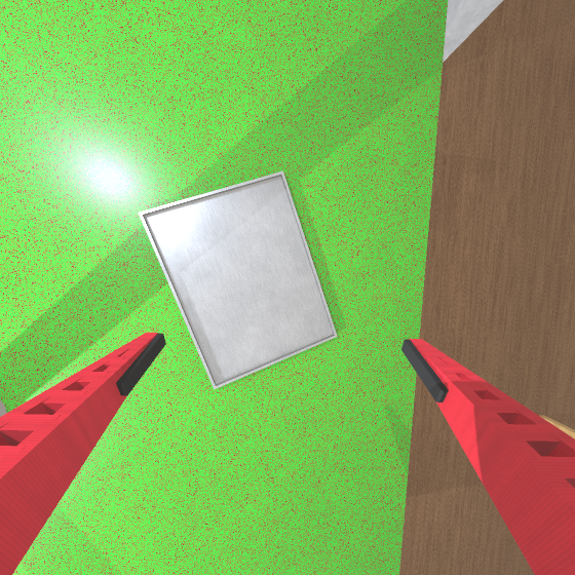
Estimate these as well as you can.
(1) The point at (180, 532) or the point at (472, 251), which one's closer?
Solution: the point at (180, 532)
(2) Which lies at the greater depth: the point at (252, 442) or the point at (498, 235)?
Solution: the point at (498, 235)
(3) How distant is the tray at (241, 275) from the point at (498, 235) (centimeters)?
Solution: 189.2 centimeters
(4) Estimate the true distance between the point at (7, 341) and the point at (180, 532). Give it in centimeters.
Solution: 39.0 centimeters
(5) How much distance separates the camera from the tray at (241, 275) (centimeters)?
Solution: 35.4 centimeters
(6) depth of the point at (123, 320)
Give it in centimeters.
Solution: 32.9 centimeters
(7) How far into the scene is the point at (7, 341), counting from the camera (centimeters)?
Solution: 30.3 centimeters
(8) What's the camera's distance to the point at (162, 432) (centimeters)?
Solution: 35.2 centimeters
